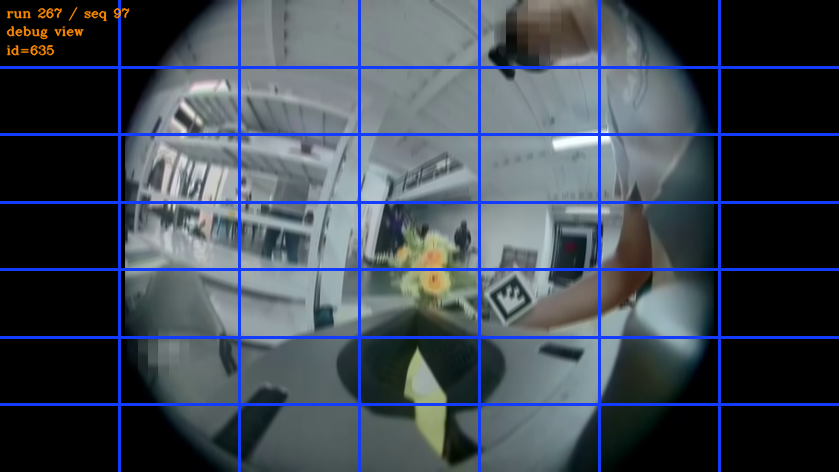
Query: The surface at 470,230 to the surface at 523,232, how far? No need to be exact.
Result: 1.6 metres or so.
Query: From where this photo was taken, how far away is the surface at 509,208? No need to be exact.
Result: Its depth is about 3.4 metres.
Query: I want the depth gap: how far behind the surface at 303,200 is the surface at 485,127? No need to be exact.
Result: Looks like 0.3 metres.
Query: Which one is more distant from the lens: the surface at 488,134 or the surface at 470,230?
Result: Farther: the surface at 470,230
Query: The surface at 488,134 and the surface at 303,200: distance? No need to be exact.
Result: ~2.8 metres
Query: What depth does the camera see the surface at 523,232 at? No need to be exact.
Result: Looks like 3.0 metres.
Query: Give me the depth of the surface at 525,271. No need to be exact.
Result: It's 2.8 metres away.
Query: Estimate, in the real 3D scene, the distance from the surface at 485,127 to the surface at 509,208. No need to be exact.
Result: roughly 2.4 metres
